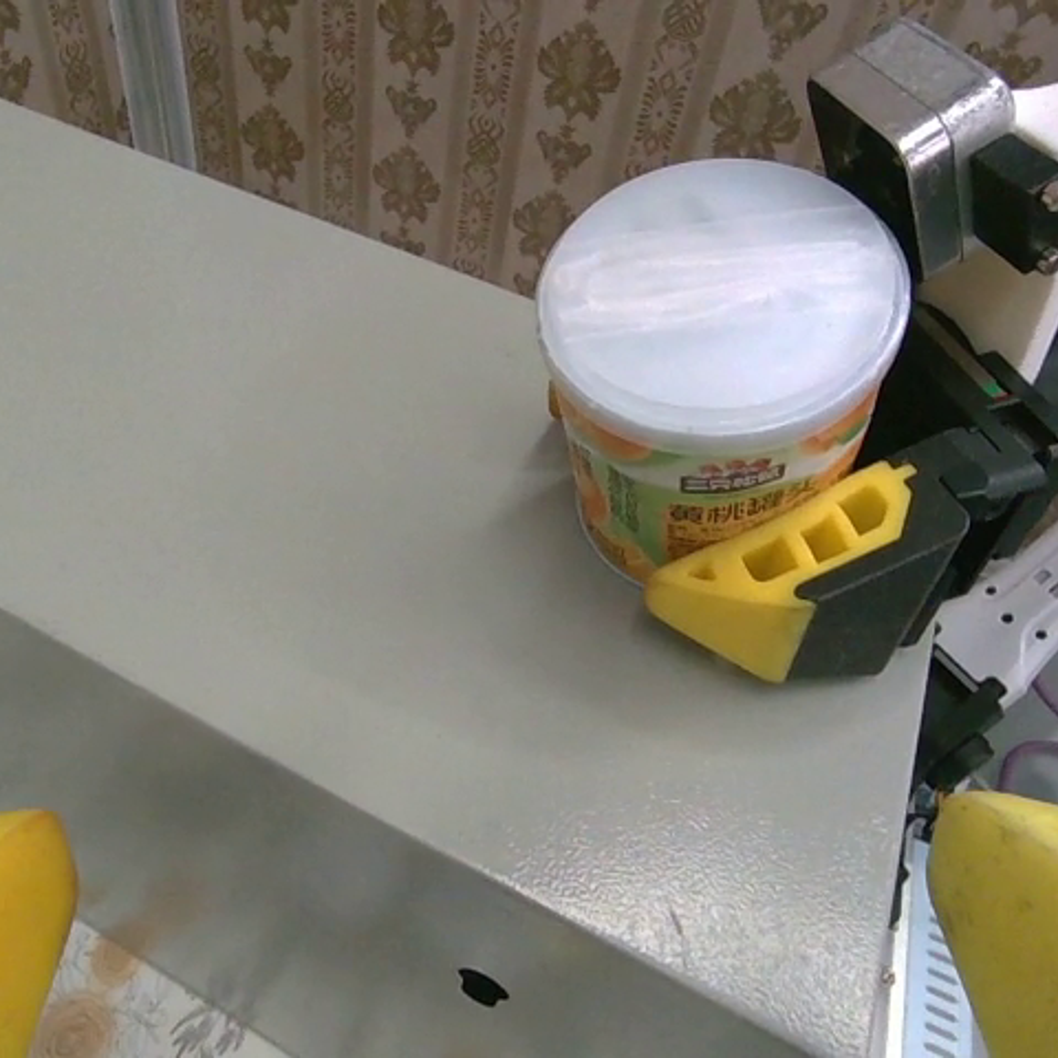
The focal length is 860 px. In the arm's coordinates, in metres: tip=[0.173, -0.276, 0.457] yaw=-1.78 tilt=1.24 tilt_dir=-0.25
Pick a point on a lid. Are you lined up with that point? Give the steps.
Lid: at (724, 298)
Going straight down, the gripper lands: below the picture
Gap right in the picture ≈ 0.048 m
Gap up in the picture ≈ 0.119 m
Picture right, in the arm's axes = (cos(yaw), sin(yaw)) = (cos(-1.78), sin(-1.78)) = (-0.208, -0.978)
Picture up, in the arm's axes = (-sin(yaw), cos(yaw)) = (0.978, -0.208)
Move = gap right * picture right + gap up * picture up = 0.048 * (-0.208, -0.978) + 0.119 * (0.978, -0.208) = (0.106, -0.072) m
New position = tip + move = (0.173, -0.276) + (0.106, -0.072) = (0.279, -0.348) m
Distance to move = sqrt(0.106^2 + (-0.072)^2) = 0.128 m
Lined up (within 0.02 m)? 0.128 >= 0.02, so no
